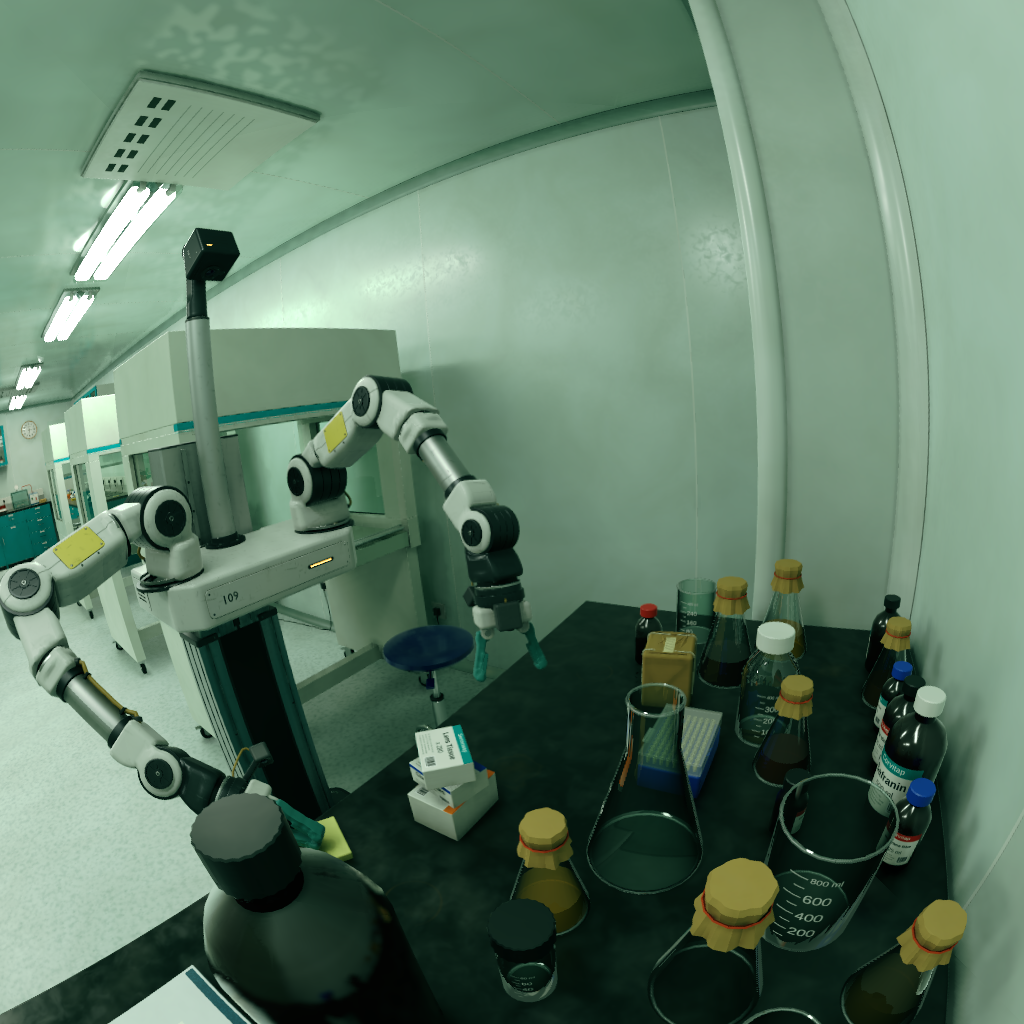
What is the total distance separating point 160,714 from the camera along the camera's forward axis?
2115mm

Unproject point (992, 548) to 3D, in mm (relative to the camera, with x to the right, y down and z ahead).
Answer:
(569, 43, 433)

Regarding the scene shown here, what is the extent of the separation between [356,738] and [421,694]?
1.386ft

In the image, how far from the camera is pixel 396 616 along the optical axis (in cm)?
236.7

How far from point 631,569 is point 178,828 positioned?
200.5cm

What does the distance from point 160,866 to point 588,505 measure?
2.09 metres

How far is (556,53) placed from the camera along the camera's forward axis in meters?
1.14

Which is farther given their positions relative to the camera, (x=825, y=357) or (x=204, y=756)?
(x=204, y=756)

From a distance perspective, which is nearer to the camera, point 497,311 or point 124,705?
point 497,311

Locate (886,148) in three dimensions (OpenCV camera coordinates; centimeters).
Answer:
(73.9, -71.7, 66.3)

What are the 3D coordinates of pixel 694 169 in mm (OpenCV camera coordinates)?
(635, -1191, 1470)

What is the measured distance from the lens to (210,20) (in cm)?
71.6

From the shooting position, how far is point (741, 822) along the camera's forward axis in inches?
20.01

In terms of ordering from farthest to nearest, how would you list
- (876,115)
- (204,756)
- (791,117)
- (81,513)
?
(81,513) > (204,756) > (791,117) > (876,115)

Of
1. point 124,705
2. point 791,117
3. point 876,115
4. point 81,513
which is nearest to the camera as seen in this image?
point 876,115

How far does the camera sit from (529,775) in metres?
0.66

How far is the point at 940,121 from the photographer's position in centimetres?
38.2

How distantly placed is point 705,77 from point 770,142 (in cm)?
80.4

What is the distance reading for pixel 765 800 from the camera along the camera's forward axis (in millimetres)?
534

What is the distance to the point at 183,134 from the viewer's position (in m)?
1.16

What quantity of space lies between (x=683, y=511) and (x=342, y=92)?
186.7 centimetres

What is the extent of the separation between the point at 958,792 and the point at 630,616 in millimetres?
792
